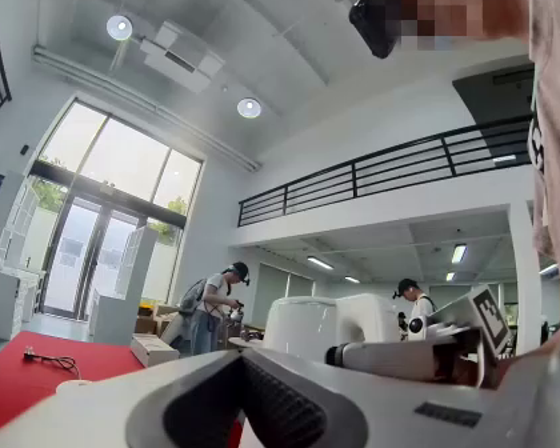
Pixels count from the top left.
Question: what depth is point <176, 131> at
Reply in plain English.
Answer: I'd say 4.07 m.

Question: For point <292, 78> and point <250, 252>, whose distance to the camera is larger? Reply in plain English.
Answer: Point <250, 252> sits farther back.

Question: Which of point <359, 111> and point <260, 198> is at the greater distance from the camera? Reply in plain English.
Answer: I think point <260, 198>.

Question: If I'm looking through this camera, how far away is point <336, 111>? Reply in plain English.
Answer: I'd estimate 4.30 m.

